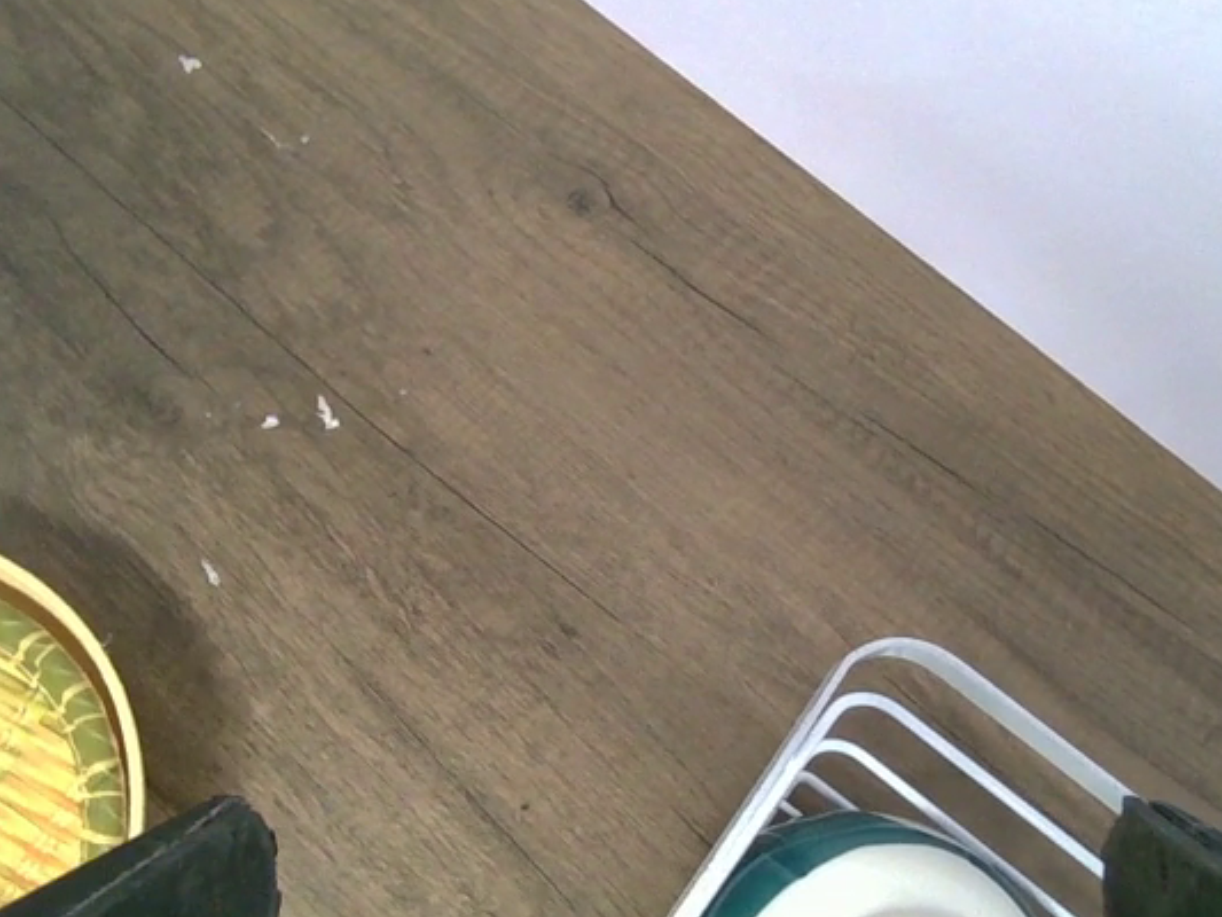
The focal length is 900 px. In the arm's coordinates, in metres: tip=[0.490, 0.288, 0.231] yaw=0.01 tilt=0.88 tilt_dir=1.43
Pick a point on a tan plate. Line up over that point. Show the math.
Tan plate: pixel (47, 782)
Spot straight below the gripper: (571, 911)
Gap right in the image ≈ -0.152 m
Gap up in the image ≈ 0.031 m
Image right, in the arm's axes = (cos(yaw), sin(yaw)) = (cos(0.01), sin(0.01)) = (1.000, 0.010)
Image up, in the arm's axes = (-sin(yaw), cos(yaw)) = (-0.010, 1.000)
Move = gap right × image right + gap up × image up = -0.152 × (1.000, 0.010) + 0.031 × (-0.010, 1.000) = (-0.152, 0.029) m
New position = tip + move = (0.490, 0.288) + (-0.152, 0.029) = (0.338, 0.317) m
Length of the move = √((-0.152)² + 0.029²) = 0.155 m
Lined up already (within 0.02 m)? 0.155 ≥ 0.02, so no
